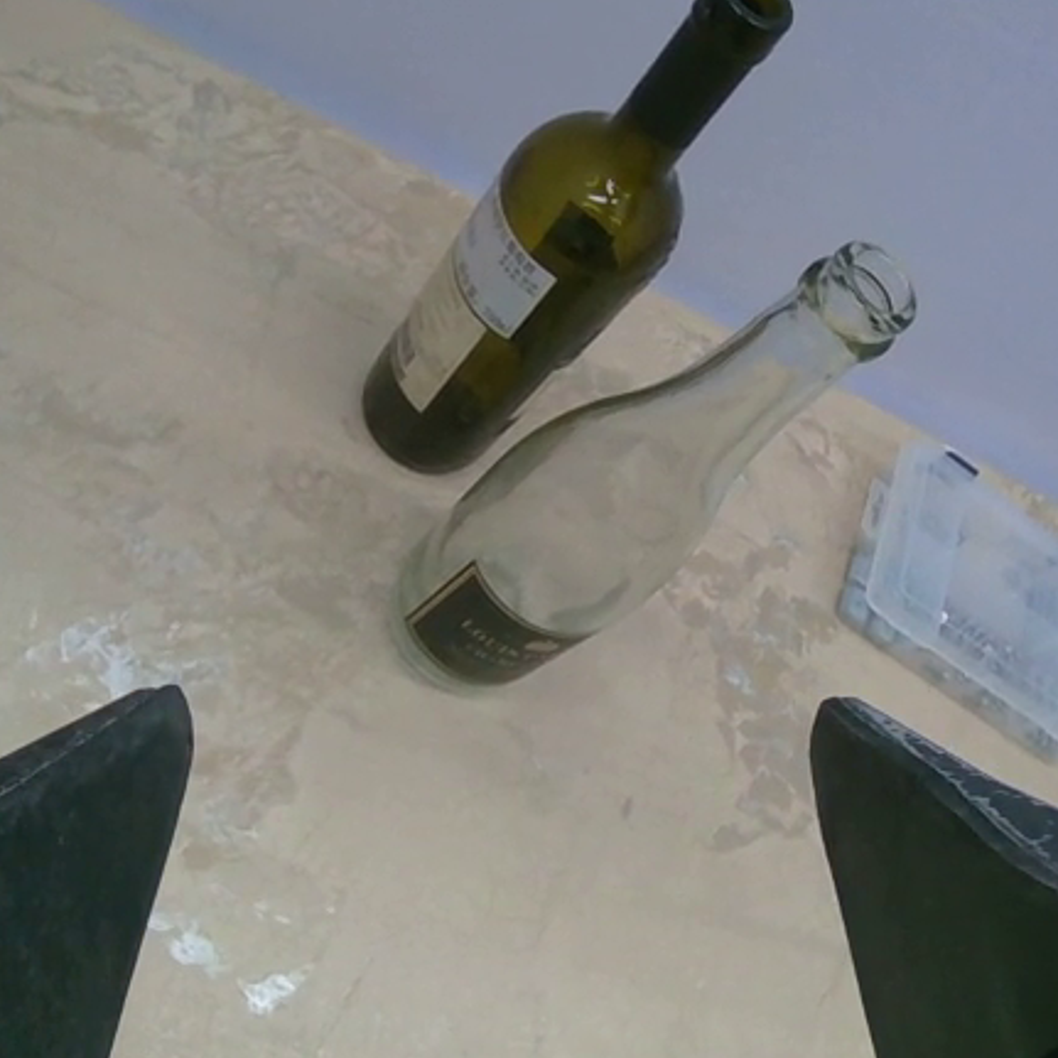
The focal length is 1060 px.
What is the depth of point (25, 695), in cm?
43.0
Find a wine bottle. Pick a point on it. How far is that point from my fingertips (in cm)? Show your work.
Where the fingertips would meet: at (498, 713), depth ≈ 14.8 cm
Wine bottle: at (563, 244), depth ≈ 40.2 cm
Forward = object depth - fingertip depth = 40.2 - 14.8 = 25.4 cm
Right of the fingertips ≈ 1.2 cm
Down from the fingertips ≈ -13.6 cm
Total distance = sqrt(forward^2 + right^2 + down^2) = sqrt(25.4^2 + 1.2^2 + (-13.6)^2) = 28.8 cm
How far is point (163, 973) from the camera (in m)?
0.42
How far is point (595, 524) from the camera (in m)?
0.38
